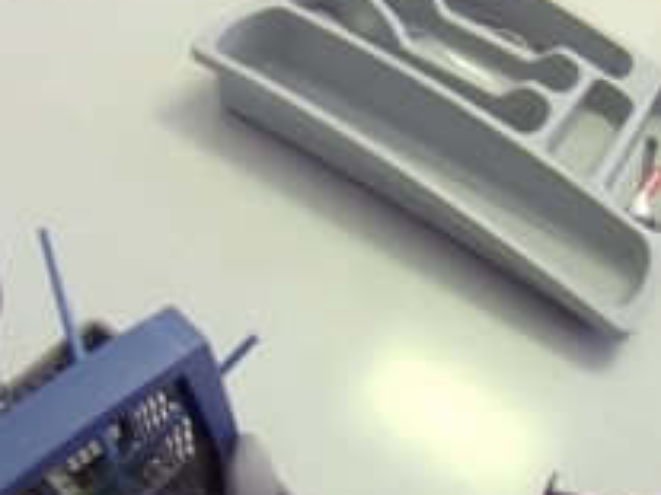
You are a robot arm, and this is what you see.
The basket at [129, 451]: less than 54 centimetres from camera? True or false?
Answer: true
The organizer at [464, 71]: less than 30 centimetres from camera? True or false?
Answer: false
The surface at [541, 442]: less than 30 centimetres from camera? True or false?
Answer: false
